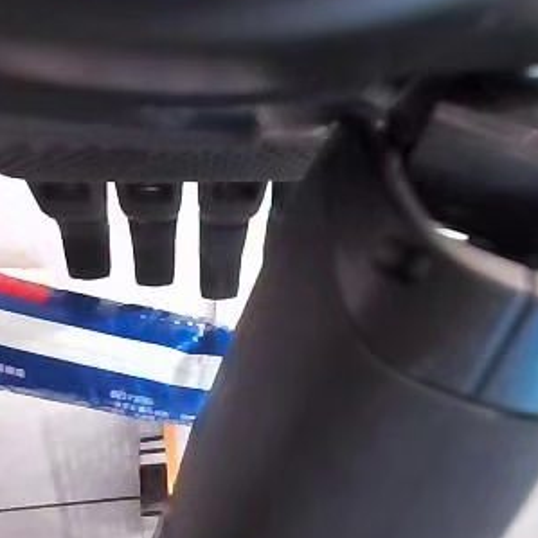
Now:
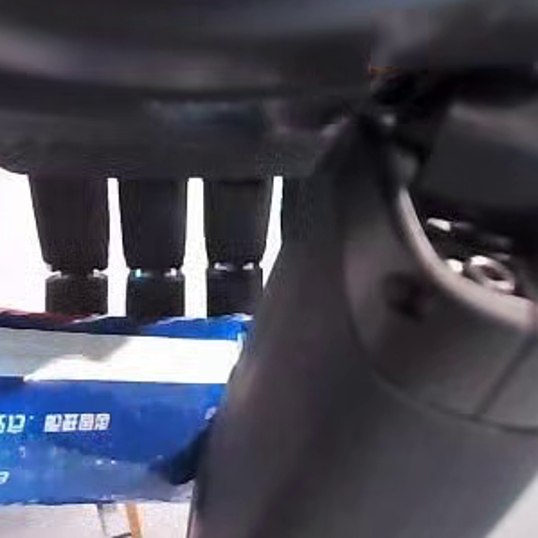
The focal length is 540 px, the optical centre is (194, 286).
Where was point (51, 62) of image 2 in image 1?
on the gripper
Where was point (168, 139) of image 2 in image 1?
on the gripper
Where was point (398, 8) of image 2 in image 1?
on the gripper
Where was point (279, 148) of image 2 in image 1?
on the gripper
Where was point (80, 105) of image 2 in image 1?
on the gripper
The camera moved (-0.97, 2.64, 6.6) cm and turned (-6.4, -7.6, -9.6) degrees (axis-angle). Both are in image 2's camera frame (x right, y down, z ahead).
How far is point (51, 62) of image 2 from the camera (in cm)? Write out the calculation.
In image 1: it moves with the camera, so can't triangulate
Depth by eye ≈ 4.8 cm
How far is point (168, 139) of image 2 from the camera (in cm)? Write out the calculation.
In image 1: it moves with the camera, so can't triangulate
Depth by eye ≈ 6.2 cm
